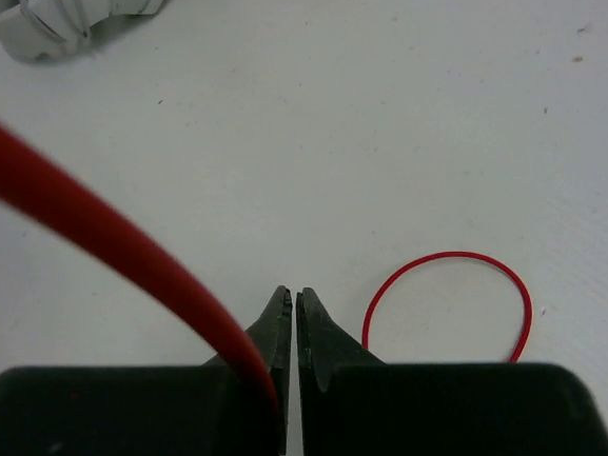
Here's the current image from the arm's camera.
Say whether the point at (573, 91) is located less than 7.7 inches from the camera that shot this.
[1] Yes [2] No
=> 2
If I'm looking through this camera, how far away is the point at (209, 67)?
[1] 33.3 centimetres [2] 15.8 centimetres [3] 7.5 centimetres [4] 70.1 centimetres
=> 1
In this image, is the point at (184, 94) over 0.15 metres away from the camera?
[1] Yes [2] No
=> 1
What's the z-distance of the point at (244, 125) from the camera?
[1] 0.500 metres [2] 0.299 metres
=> 2
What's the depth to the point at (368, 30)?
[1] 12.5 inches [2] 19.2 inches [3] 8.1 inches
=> 1
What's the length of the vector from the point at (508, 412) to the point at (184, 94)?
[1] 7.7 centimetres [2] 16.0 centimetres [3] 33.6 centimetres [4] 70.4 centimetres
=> 3
